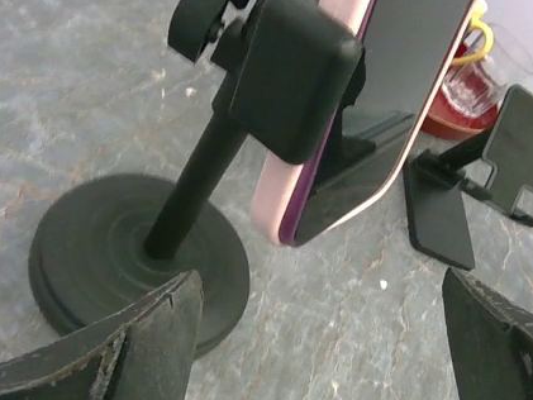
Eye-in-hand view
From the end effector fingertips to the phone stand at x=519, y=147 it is 0.299 meters.
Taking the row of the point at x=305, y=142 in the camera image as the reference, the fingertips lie below it.
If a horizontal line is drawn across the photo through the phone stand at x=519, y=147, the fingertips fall below it.
